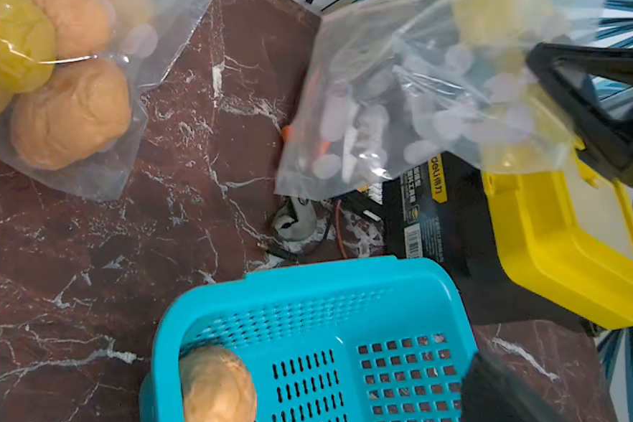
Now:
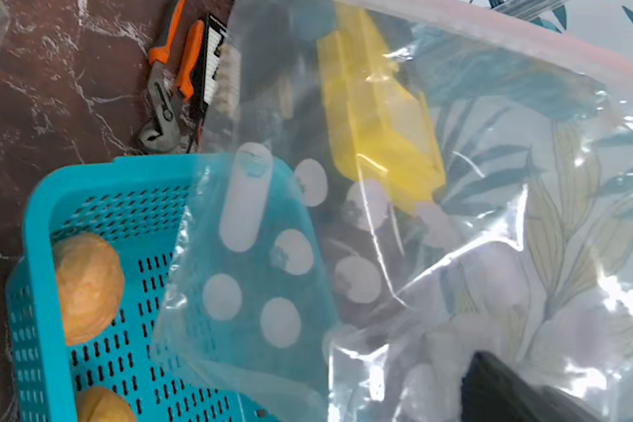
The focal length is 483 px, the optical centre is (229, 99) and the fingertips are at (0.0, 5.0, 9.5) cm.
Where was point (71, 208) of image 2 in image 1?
[202, 326]
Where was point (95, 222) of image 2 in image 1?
[226, 332]
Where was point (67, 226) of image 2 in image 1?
[197, 339]
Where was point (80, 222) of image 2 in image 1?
[211, 334]
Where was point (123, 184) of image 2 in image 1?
[256, 303]
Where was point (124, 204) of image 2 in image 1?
[257, 317]
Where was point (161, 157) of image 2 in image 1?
[298, 267]
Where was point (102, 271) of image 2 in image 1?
[234, 399]
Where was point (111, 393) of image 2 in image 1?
out of view
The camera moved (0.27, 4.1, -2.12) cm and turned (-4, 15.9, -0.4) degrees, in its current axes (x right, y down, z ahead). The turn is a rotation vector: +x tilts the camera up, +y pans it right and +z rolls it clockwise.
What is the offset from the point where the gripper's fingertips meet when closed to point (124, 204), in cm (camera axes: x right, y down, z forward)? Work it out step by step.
Same point in image 1: (257, 317)
Lens distortion: small, but non-square pixels can throw off triangulation
Depth by eye: about 32.8 cm
Right of the camera: about -7.1 cm
Down from the camera: about 6.7 cm
From the fingertips = (right, down, depth) - fingertips = (-7.1, 6.7, 32.8) - (0.0, 5.0, 9.5) = (-7.1, 1.7, 23.3) cm
Between the fingers? no
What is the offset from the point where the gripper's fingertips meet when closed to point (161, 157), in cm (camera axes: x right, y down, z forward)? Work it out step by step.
Same point in image 1: (298, 267)
Lens distortion: small, but non-square pixels can throw off triangulation
Depth by eye: about 32.9 cm
Right of the camera: about -4.6 cm
Down from the camera: about 3.7 cm
From the fingertips = (right, down, depth) - fingertips = (-4.6, 3.7, 32.9) - (0.0, 5.0, 9.5) = (-4.6, -1.3, 23.4) cm
Between the fingers? no
